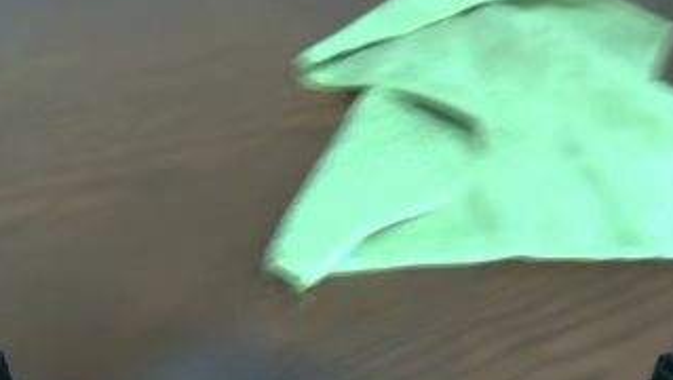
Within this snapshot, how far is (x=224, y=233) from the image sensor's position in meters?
0.32

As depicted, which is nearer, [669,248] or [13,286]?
[13,286]

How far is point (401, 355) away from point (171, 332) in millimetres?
94

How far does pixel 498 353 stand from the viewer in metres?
0.29

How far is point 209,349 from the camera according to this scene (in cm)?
27.7

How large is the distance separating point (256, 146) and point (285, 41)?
110 mm

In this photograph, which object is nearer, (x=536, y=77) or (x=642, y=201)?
(x=642, y=201)

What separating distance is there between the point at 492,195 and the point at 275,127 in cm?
12.4

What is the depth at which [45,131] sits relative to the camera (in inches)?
14.24

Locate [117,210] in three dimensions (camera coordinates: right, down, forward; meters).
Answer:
(-0.105, 0.009, 0.326)

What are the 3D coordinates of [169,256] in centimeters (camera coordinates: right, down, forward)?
(-7.5, 3.0, 30.9)

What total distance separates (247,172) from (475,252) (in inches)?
4.76

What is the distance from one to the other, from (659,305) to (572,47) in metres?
0.19

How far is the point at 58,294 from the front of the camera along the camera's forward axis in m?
0.29

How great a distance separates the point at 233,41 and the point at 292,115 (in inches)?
3.38

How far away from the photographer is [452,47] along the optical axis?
17.09 inches

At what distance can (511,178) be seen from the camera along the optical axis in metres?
0.36

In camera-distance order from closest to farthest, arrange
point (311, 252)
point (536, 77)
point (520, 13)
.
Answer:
point (311, 252)
point (536, 77)
point (520, 13)

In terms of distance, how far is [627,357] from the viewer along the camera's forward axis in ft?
0.96

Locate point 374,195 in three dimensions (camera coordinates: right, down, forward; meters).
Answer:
(0.018, 0.002, 0.336)

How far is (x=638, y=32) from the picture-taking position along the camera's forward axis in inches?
18.84

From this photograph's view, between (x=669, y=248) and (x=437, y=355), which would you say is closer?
(x=437, y=355)

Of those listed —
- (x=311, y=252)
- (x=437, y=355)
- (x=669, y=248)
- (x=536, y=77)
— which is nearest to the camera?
(x=437, y=355)
